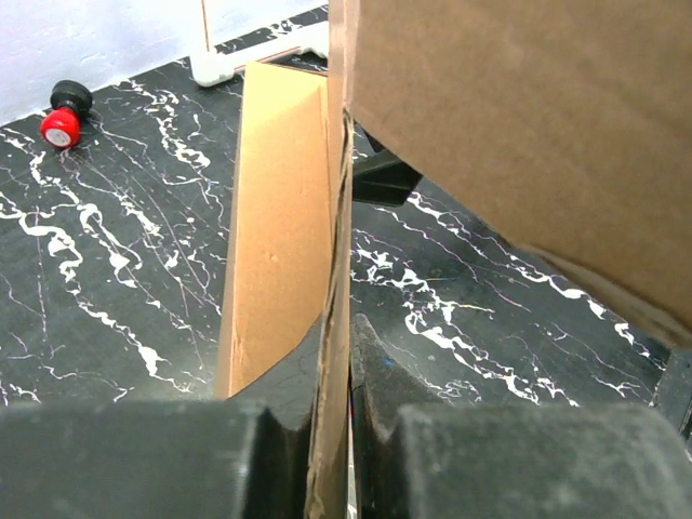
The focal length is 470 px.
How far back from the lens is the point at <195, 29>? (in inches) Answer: Its depth is about 22.1in.
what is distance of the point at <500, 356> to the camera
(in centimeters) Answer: The depth is 42.6cm.
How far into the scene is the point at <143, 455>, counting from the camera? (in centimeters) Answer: The point at <143, 455> sits about 3.1cm away.
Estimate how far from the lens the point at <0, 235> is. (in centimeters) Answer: Roughly 44.1cm from the viewpoint.
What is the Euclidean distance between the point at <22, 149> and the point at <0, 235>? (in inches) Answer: approx 4.9in
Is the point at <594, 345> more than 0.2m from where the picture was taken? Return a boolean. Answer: true
